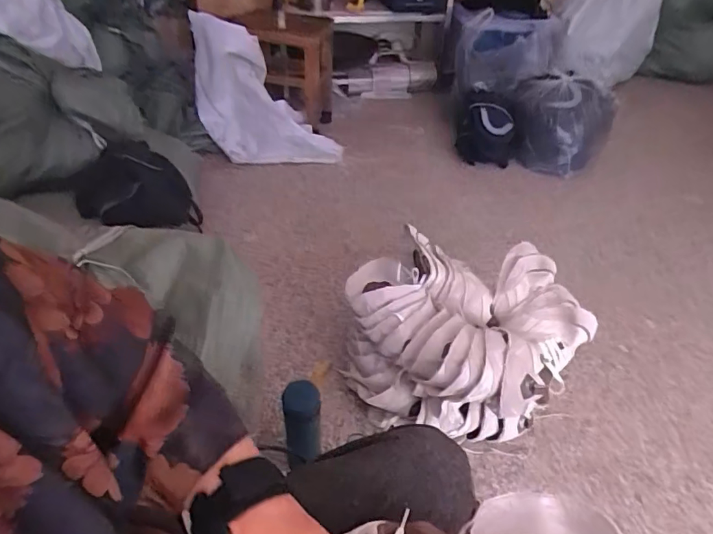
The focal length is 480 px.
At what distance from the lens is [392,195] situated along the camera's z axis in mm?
1519

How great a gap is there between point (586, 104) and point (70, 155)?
4.585 ft

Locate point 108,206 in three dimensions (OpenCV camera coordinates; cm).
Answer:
(-59.5, -14.5, 115.9)

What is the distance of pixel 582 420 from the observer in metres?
0.99

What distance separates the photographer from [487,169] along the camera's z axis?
1564 mm

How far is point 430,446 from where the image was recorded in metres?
0.48

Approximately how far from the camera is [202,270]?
79.5 cm

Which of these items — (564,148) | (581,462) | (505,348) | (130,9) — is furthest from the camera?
(130,9)

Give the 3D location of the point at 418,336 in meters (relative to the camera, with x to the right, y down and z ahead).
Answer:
(0.113, 0.126, 0.884)

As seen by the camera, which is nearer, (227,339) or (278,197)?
(227,339)

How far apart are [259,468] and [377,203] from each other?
1265 millimetres

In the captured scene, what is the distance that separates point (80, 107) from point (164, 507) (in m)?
1.15

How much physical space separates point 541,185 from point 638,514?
0.98 meters

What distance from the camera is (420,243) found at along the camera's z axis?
102.0cm

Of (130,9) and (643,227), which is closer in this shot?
(643,227)

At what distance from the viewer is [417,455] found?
0.47 meters

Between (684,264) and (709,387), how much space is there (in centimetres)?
38.0

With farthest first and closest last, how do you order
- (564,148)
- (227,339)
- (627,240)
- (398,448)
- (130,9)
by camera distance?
(130,9), (564,148), (627,240), (227,339), (398,448)

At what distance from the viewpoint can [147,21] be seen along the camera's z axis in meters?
1.97

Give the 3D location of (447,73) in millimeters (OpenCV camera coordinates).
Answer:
(310, -659, 1644)

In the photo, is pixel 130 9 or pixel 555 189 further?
pixel 130 9

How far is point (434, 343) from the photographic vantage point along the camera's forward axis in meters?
0.87

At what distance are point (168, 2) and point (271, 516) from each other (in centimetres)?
215.3
